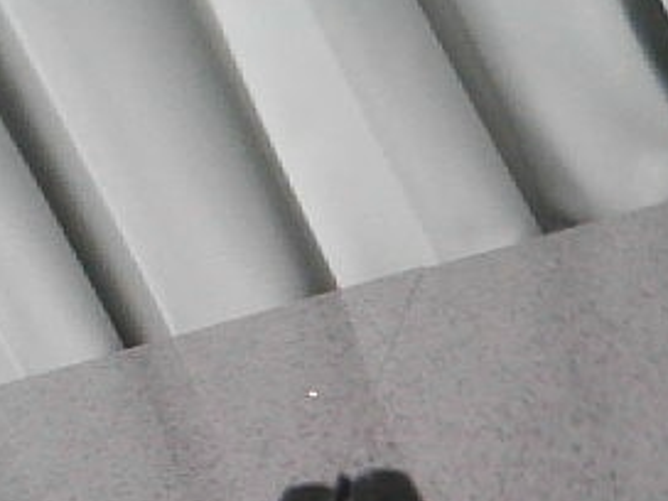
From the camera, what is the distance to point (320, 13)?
0.670 meters

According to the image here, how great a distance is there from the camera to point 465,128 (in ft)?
2.293

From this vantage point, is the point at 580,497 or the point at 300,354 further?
the point at 300,354

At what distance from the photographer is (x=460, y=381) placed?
0.555 m

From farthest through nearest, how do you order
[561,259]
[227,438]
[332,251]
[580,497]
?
[332,251], [561,259], [227,438], [580,497]

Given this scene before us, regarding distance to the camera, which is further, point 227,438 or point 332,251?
point 332,251

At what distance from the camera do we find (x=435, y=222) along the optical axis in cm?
70.9

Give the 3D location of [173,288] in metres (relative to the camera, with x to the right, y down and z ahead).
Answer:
(-0.103, 0.024, 0.770)

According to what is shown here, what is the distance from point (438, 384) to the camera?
56.2 centimetres

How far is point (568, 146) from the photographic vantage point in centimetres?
72.5

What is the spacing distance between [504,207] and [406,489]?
61.2 cm

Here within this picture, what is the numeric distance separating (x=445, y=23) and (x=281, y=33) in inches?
3.93

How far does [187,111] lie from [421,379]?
0.255 metres

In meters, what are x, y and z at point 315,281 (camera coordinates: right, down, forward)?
(-0.012, 0.020, 0.772)

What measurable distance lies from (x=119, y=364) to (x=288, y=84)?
0.209m

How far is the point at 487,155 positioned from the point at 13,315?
32.8 centimetres

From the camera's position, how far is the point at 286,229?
0.764 meters

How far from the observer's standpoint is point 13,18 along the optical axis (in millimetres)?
709

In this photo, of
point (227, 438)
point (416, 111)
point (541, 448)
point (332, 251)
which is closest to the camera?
point (541, 448)

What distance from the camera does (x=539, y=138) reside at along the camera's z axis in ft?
2.387

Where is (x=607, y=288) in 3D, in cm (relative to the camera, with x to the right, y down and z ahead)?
(13.4, 1.9, 58.5)

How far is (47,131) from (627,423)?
17.70 inches

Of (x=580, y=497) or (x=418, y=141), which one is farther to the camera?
(x=418, y=141)
